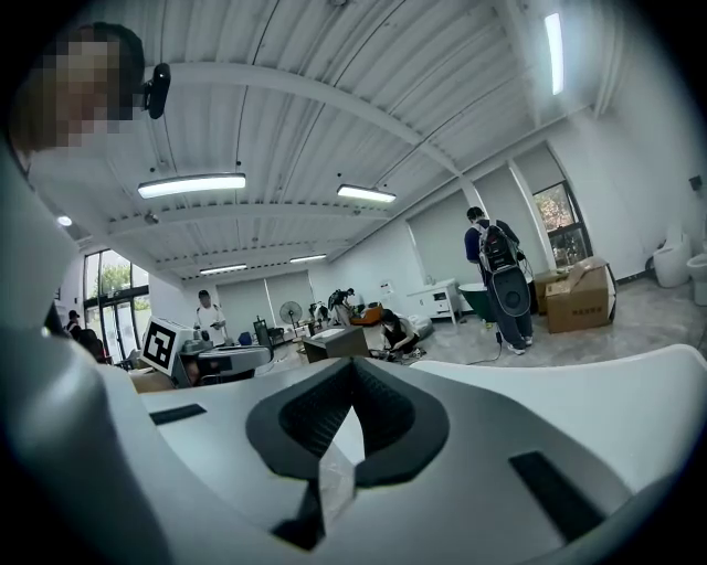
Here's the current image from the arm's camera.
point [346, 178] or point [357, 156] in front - point [357, 156]
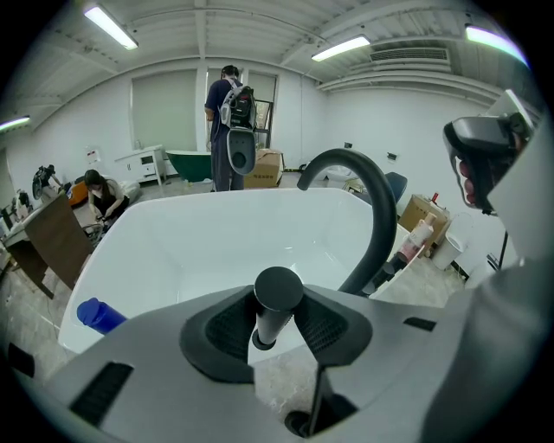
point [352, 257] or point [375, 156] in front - point [352, 257]
